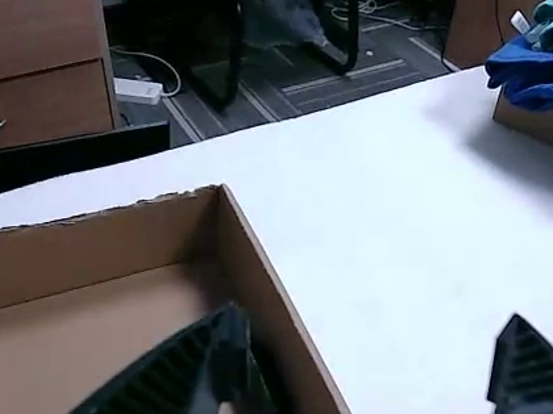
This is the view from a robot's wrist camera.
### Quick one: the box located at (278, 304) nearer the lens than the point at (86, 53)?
yes

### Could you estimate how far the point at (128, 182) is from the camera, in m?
The point at (128, 182) sits about 0.360 metres away.

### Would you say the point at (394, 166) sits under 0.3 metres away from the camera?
no

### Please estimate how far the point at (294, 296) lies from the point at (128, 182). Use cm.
They're about 12.5 centimetres apart.

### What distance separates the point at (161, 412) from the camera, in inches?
Maybe 3.7 inches.

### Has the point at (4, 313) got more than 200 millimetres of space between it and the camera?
yes

